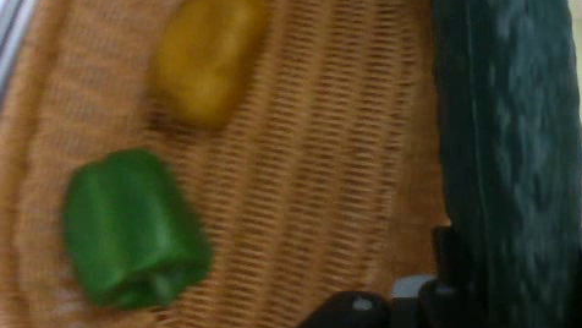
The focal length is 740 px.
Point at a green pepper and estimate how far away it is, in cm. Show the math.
Pixel: (137, 245)
Endpoints: (100, 159), (161, 305)
Size in the image = sqrt((161 - 100)^2 + (305 - 159)^2) = 158 px
Actual size ≈ 9.0 cm
Distance from the camera = focal length * actual size / size in the image = 740 * 9.0 / 158 = 42.2 cm
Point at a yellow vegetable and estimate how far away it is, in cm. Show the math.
Pixel: (210, 42)
Endpoints: (162, 36), (252, 67)
Size in the image = sqrt((252 - 162)^2 + (67 - 36)^2) = 95 px
Actual size ≈ 5.5 cm
Distance from the camera = focal length * actual size / size in the image = 740 * 5.5 / 95 = 42.8 cm
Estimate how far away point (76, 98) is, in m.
0.460
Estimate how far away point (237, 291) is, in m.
0.446
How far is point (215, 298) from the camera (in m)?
0.446
